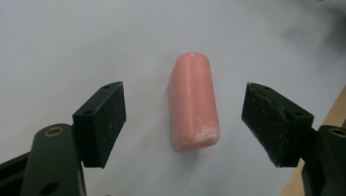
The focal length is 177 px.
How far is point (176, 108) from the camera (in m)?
0.140
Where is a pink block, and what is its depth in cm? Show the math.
Location: (193, 107)
Edge pixels: (182, 54), (197, 149)
Apparent span = √((197 - 182)² + (149 - 54)²) = 96 px
Real span ≈ 7.6 cm
Distance from the camera = focal length · real span / apparent span = 177 · 7.6 / 96 = 14.0 cm
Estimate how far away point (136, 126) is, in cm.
16.8
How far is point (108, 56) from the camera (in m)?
0.191
